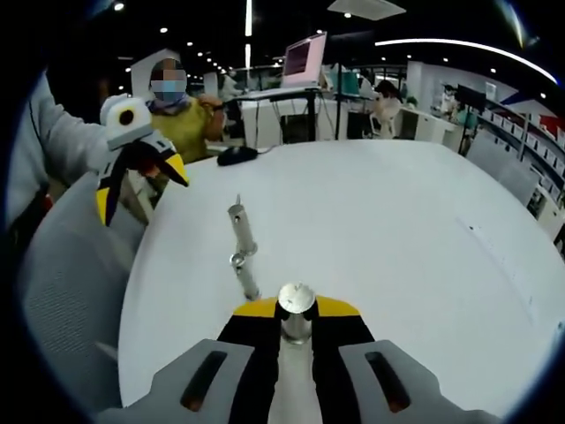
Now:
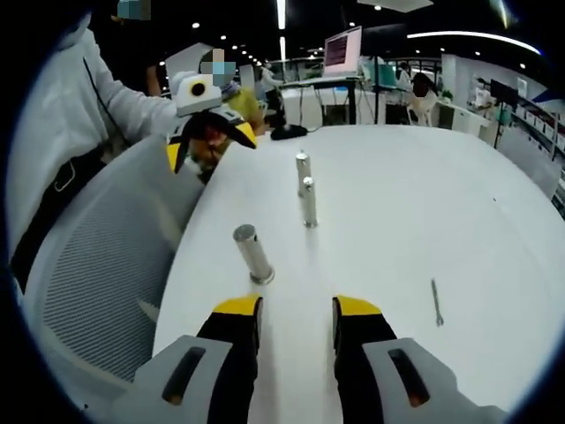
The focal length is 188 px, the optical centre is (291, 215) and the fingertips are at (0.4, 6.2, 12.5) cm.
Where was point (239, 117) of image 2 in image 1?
[170, 146]
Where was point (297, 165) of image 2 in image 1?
[232, 220]
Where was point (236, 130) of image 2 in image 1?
[166, 164]
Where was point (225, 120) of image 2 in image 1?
[156, 152]
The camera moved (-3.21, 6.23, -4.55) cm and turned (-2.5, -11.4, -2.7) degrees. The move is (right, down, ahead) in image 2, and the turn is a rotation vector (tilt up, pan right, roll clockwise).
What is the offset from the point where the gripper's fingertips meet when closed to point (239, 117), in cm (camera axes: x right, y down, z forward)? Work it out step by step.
Same point in image 1: (170, 146)
Lens distortion: too large to triangulate
Estimated depth ≈ 24.8 cm
Right of the camera ≈ -7.8 cm
Down from the camera ≈ -14.8 cm
Offset = (right, down, depth) - fingertips = (-7.8, -14.8, 24.8) - (0.4, 6.2, 12.5) = (-8.2, -21.0, 12.3) cm
Between the fingers? no
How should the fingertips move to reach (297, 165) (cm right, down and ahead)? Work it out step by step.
Same point in image 1: (232, 220)
Lens distortion: small
With the camera's turn undone = (232, 220) rotated by (2.5, 11.4, 2.7) degrees = (271, 210)
Parallax in y = 210 - 165 = 45 px
Pixels from centre = 210 - 215 = -5 px
Depth = (focal length × move down - pixels from centre × move ahead) / parallax = (188 × 6.23 - (-5) × (-4.55)) / 45 = (1171.24 - 22.75) / 45 = 1148.49 / 45 = 25.5 cm
Right of the camera ≈ 1.0 cm
Down from the camera ≈ -6.9 cm
Offset = (right, down, depth) - fingertips = (1.0, -6.9, 25.5) - (0.4, 6.2, 12.5) = (0.6, -13.1, 13.0) cm
Between the fingers? no
